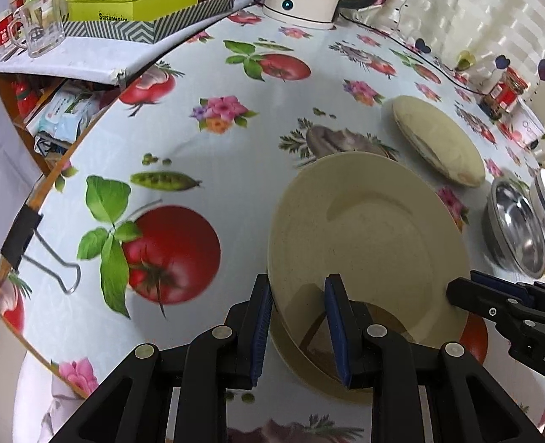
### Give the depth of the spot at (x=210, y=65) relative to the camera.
0.253 metres

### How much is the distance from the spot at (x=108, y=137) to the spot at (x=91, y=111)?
0.457 metres

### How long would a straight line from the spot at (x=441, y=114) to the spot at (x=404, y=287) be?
0.276 metres

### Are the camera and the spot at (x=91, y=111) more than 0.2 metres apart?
yep

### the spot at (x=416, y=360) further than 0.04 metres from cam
yep

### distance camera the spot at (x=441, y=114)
0.282 metres

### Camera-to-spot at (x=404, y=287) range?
0.148 metres

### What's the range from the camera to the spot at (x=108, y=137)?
0.186 metres

